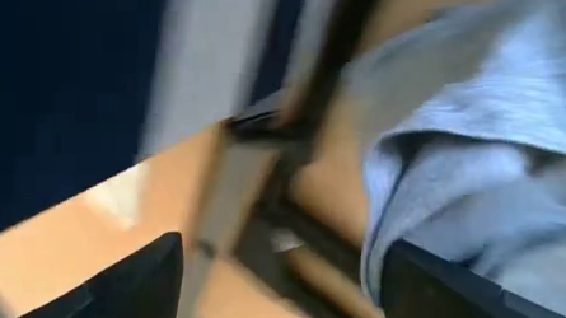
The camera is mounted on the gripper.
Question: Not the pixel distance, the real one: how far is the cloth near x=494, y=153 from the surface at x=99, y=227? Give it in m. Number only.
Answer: 0.420

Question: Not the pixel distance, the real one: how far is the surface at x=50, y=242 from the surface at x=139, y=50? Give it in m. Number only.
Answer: 0.529

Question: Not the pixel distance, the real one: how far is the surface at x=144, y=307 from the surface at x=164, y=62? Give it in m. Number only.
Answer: 0.097

